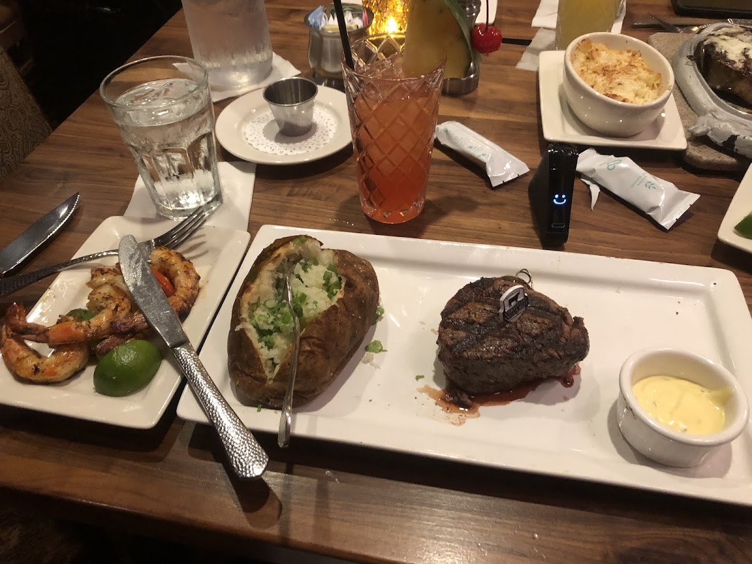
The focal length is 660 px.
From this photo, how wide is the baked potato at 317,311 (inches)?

3.6

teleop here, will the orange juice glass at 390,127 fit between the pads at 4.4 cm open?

Nope

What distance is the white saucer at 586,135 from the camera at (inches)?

26.7

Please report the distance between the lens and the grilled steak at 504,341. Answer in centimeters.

46.1

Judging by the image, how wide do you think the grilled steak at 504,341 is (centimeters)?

10.4

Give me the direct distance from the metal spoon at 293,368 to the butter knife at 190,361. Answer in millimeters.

80

